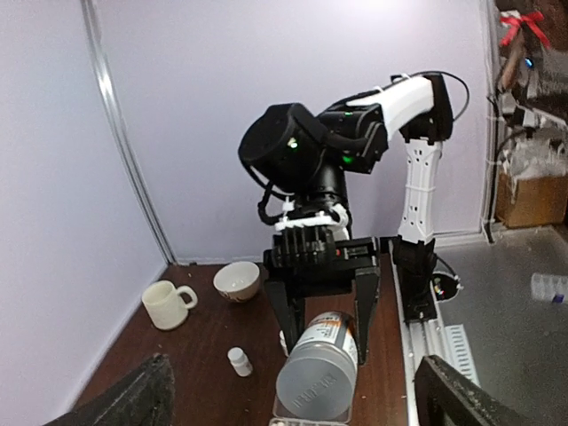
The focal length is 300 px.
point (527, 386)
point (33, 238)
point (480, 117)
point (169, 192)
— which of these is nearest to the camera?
point (527, 386)

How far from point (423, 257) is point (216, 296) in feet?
1.700

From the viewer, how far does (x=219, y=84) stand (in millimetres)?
693

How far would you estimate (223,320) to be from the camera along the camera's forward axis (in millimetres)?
674

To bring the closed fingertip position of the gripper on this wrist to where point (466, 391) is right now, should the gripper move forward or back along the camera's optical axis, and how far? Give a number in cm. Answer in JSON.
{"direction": "back", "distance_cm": 2.8}

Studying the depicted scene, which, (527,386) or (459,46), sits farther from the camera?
(459,46)

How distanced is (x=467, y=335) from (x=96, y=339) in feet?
2.847

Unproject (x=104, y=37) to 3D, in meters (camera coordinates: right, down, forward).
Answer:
(-0.566, -0.555, 0.659)

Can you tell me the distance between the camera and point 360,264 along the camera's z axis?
0.231 metres

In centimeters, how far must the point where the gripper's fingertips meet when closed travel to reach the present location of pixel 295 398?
10.2

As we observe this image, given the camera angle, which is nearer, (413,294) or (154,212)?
(413,294)

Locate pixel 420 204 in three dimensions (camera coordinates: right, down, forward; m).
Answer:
(0.233, -0.032, 0.510)

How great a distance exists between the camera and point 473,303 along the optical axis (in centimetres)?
54.5

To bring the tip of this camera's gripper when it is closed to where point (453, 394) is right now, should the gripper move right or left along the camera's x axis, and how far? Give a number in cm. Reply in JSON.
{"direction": "right", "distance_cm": 4.7}

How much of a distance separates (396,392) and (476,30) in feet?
2.565

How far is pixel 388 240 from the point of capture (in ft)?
2.676

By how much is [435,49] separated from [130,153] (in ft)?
2.940

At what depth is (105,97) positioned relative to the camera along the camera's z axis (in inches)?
28.73

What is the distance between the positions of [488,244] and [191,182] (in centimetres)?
86.7

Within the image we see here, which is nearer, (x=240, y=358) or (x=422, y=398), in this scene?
(x=422, y=398)

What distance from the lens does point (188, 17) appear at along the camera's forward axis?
2.007 ft

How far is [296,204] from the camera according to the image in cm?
29.1

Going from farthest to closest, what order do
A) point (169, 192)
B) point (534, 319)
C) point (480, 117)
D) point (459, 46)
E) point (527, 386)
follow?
point (169, 192), point (480, 117), point (459, 46), point (534, 319), point (527, 386)

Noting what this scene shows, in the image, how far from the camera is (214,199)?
0.861m

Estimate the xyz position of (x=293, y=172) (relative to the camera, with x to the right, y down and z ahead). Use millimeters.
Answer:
(1, -43, 259)

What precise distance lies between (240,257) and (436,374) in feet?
2.935

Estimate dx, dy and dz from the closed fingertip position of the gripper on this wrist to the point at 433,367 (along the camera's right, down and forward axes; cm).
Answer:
(4.7, -0.4, -0.8)
